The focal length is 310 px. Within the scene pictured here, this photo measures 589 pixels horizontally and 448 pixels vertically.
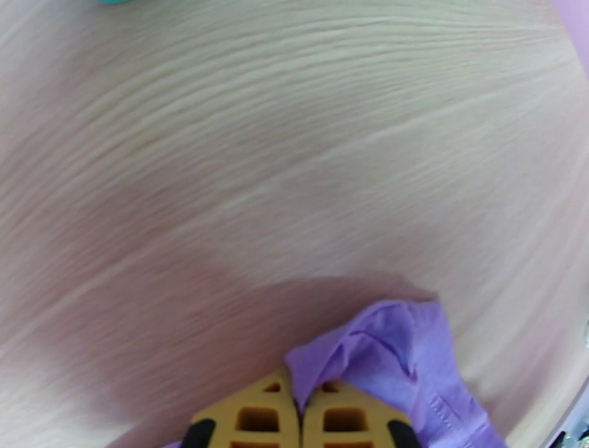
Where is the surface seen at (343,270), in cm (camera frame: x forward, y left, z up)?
(9.7, -1.4, -1.3)

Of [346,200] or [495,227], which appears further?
[495,227]

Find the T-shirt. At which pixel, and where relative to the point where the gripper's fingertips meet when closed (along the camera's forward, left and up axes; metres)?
[391, 354], offset (0.005, -0.029, 0.007)

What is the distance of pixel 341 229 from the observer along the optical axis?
0.315ft

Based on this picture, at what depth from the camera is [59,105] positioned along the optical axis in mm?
69

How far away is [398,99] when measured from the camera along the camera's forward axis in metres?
0.099

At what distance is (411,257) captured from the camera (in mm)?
104

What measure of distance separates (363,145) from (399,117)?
1.9 cm

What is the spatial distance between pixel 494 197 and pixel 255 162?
10.3cm

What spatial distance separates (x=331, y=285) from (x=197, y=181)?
51 millimetres

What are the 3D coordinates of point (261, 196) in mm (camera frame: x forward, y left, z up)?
(89, 10, 10)

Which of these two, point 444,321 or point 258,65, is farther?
point 444,321

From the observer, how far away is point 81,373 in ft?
0.248

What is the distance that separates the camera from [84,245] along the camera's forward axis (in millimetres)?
75

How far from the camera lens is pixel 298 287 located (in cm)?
9.4

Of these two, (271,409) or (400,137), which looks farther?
(400,137)

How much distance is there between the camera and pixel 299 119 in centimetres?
9.0

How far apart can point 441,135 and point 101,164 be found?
0.388 ft
